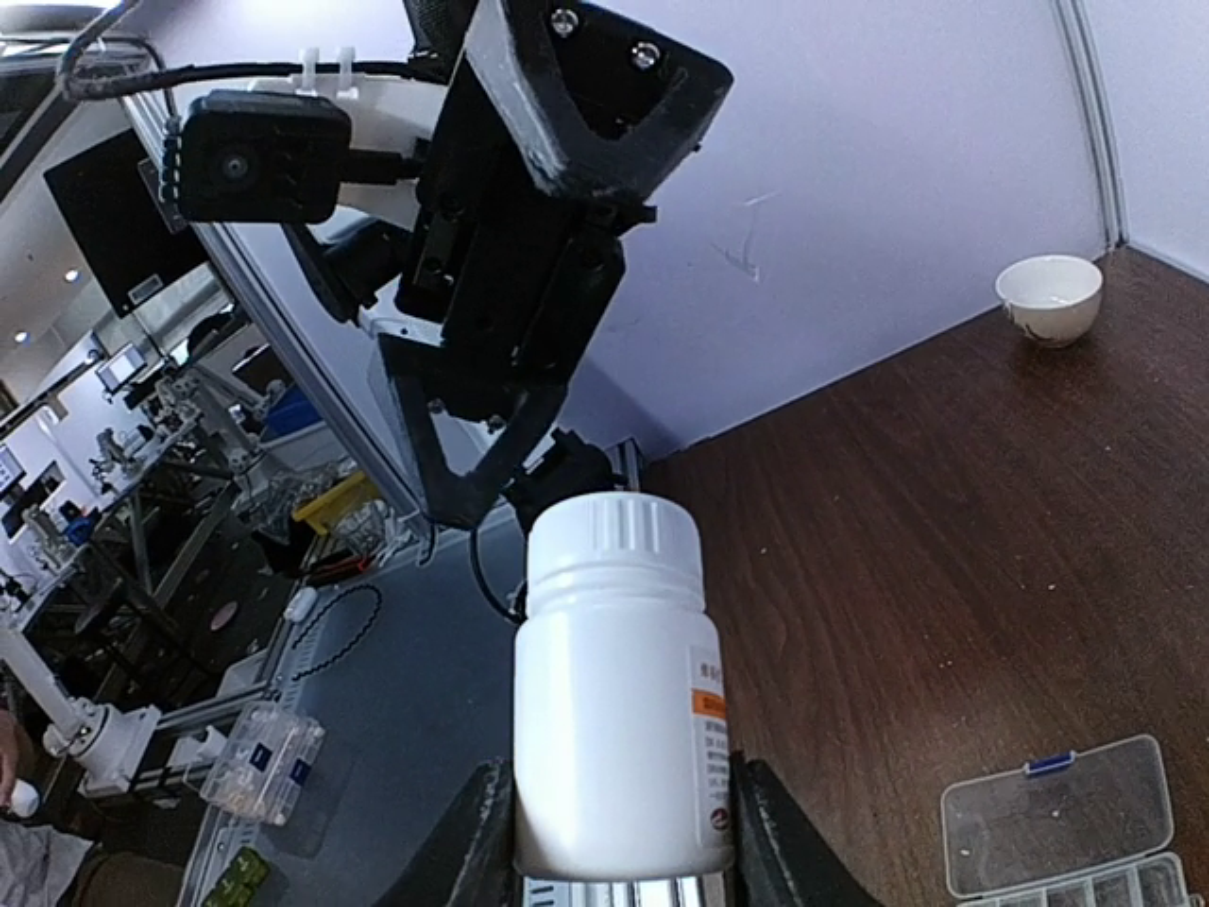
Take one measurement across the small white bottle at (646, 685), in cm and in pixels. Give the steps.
True size ≈ 3.0 cm
Opposite edges: (516, 688), (720, 684)
Apparent size = √((720 - 516)² + (688 - 684)²) = 204 px
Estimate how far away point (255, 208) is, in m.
0.152
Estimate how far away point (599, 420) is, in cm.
76.2
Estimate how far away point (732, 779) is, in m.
0.085
